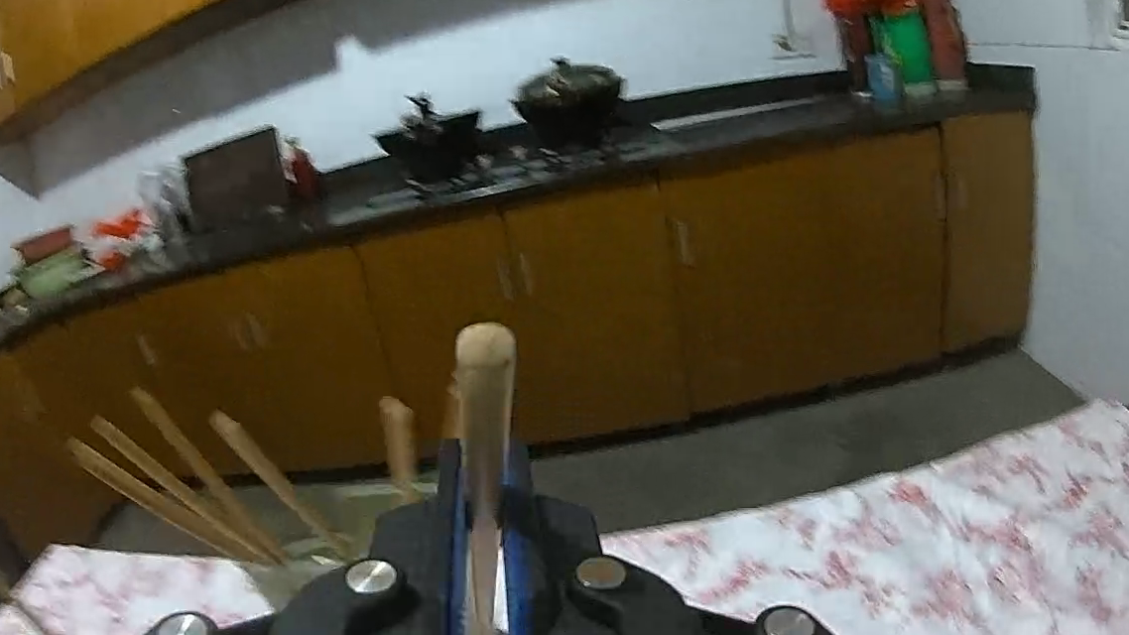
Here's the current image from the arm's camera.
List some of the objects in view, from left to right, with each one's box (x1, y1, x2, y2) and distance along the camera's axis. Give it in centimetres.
wooden cabinet: [357, 211, 521, 452], 152.1 cm
wooden cabinet: [503, 179, 690, 444], 153.4 cm
wooden cabinet: [663, 131, 942, 412], 138.6 cm
green container: [871, 9, 936, 97], 140.5 cm
wooden cabinet: [942, 113, 1034, 352], 119.1 cm

